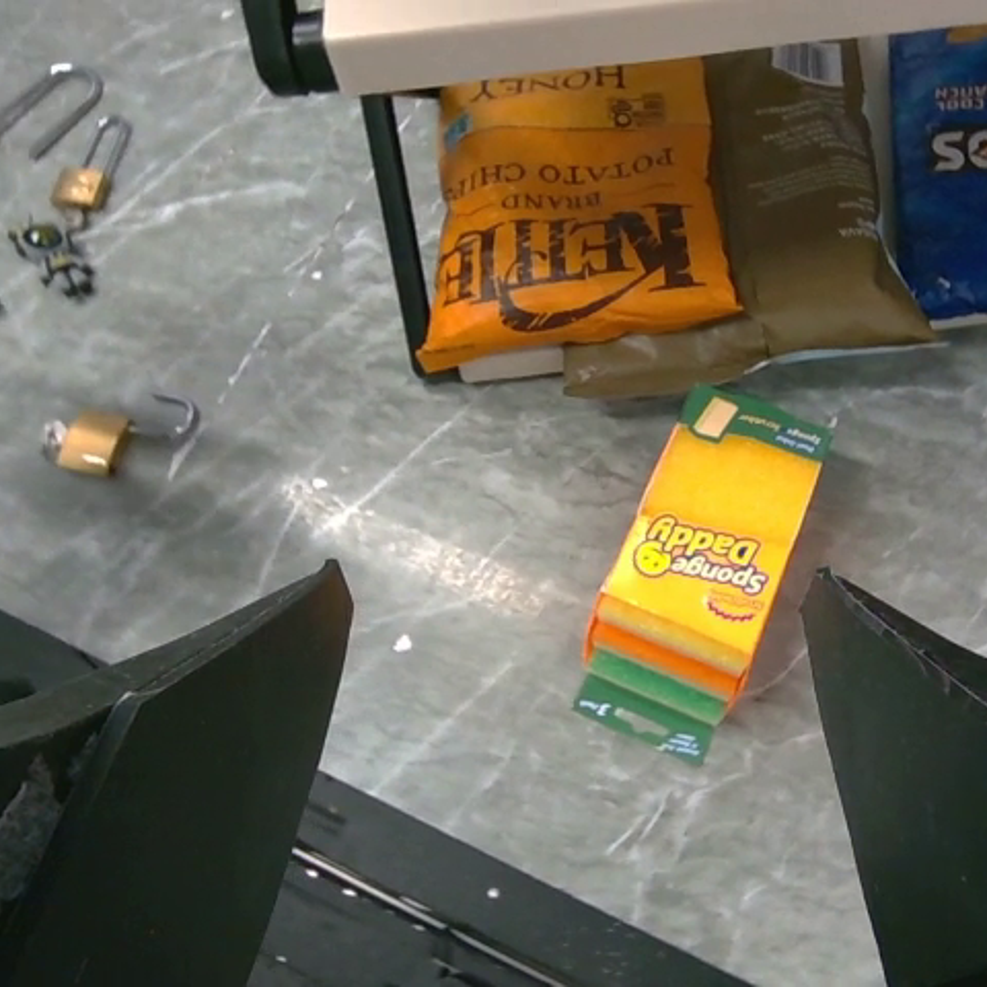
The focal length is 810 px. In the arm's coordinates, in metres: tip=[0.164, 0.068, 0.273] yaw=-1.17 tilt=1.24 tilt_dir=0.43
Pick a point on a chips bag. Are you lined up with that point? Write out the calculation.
Chips bag: at (580, 231)
Going straight down, the gripper lands at: (636, 719)
Offset right in the picture ≈ -0.023 m
Offset up in the picture ≈ 0.237 m
Picture right, in the arm's axes = (cos(yaw), sin(yaw)) = (cos(-1.17), sin(-1.17)) = (0.390, -0.921)
Picture up, in the arm's axes = (-sin(yaw), cos(yaw)) = (0.921, 0.390)
Move = offset right · picture right + offset up · picture up = -0.023 · (0.390, -0.921) + 0.237 · (0.921, 0.390) = (0.209, 0.114) m
Target = tip + move = (0.164, 0.068) + (0.209, 0.114) = (0.373, 0.182) m
Distance to move = √(0.209² + 0.114²) = 0.238 m
Lined up (within 0.02 m)? 0.238 ≥ 0.02, so no
